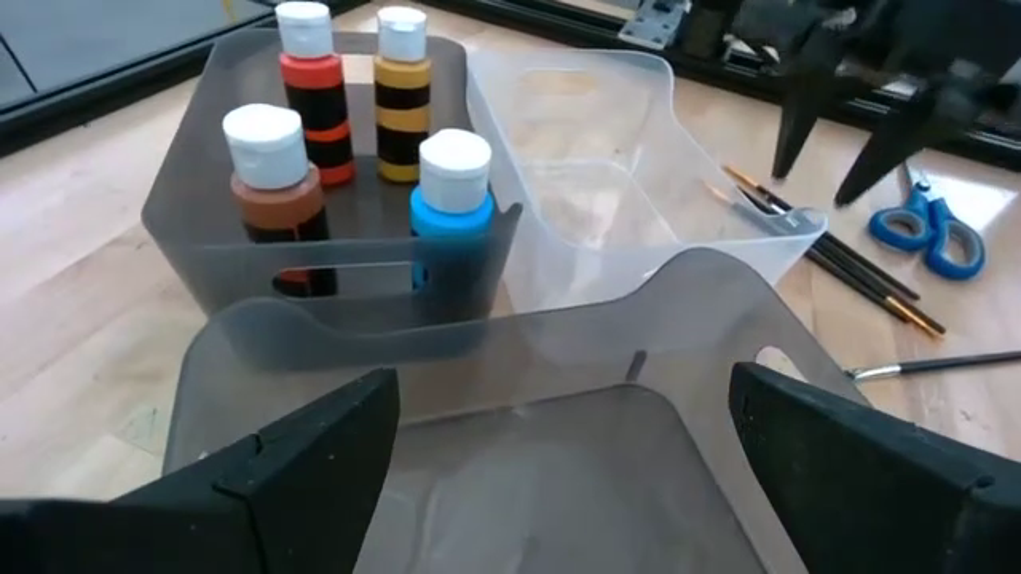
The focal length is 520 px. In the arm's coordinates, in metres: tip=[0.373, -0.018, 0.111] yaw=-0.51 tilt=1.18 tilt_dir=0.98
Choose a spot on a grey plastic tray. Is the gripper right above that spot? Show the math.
Grey plastic tray: at (480, 342)
Going straight down, the gripper lands: below the picture
Offset right in the picture ≈ -0.011 m
Offset up in the picture ≈ 0.077 m
Picture right, in the arm's axes = (cos(yaw), sin(yaw)) = (cos(-0.51), sin(-0.51)) = (0.873, -0.488)
Picture up, in the arm's axes = (-sin(yaw), cos(yaw)) = (0.488, 0.873)
Move = offset right × picture right + offset up × picture up = -0.011 × (0.873, -0.488) + 0.077 × (0.488, 0.873) = (0.028, 0.073) m
Goal = tip + move = (0.373, -0.018) + (0.028, 0.073) = (0.401, 0.055) m
Length of the move = √(0.028² + 0.073²) = 0.078 m
Lined up (within 0.02 m)? 0.078 ≥ 0.02, so no
